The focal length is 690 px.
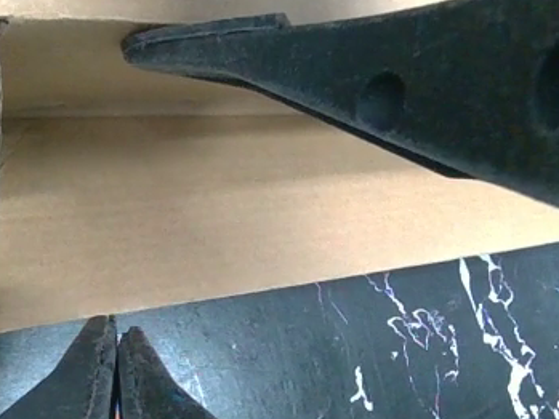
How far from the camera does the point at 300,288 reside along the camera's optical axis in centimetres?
23.7

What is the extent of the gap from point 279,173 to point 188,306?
0.05m

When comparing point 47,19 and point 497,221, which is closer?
point 47,19

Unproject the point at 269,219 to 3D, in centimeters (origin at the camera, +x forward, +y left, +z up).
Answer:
(21.7, 0.4, -0.3)

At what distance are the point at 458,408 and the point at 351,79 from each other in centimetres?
20.3

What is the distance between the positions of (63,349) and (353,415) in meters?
0.11

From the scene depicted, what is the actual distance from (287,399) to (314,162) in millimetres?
77

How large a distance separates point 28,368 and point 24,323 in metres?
0.02

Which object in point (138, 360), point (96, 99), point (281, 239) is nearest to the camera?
point (138, 360)

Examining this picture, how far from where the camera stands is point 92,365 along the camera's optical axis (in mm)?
108

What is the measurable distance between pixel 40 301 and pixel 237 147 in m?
0.08

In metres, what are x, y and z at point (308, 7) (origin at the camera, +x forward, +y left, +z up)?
(0.172, -0.006, 0.048)

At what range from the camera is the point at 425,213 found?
252 mm

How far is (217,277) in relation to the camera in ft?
0.66

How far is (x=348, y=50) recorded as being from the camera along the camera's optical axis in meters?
0.10

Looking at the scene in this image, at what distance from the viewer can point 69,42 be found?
0.14m

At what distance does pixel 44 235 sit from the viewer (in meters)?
0.17

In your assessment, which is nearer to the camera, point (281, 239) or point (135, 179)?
point (135, 179)

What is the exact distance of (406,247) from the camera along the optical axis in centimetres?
24.3

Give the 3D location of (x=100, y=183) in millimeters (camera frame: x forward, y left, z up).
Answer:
(188, 50, 7)

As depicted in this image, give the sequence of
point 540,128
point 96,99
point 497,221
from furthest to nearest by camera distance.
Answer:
point 497,221 > point 96,99 > point 540,128

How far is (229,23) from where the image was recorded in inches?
4.88

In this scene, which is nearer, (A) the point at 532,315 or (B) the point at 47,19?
(B) the point at 47,19
